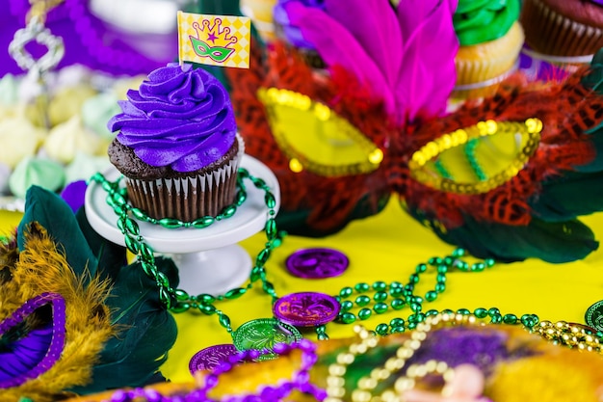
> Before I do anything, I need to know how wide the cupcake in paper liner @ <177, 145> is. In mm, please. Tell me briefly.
It measures about 73 mm.
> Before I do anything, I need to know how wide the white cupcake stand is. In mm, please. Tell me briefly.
It measures about 96 mm.
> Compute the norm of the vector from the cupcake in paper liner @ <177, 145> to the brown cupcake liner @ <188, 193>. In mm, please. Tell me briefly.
31 mm
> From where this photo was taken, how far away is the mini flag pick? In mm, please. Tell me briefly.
586 mm or so.
